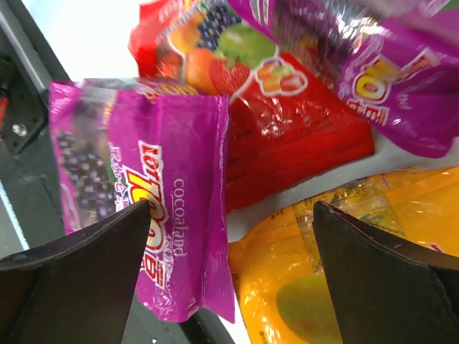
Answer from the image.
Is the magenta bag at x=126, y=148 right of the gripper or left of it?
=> left
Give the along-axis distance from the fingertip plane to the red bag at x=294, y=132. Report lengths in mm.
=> 44
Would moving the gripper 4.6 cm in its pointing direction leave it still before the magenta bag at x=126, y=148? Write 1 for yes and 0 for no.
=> 0
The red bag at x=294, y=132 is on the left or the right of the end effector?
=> right
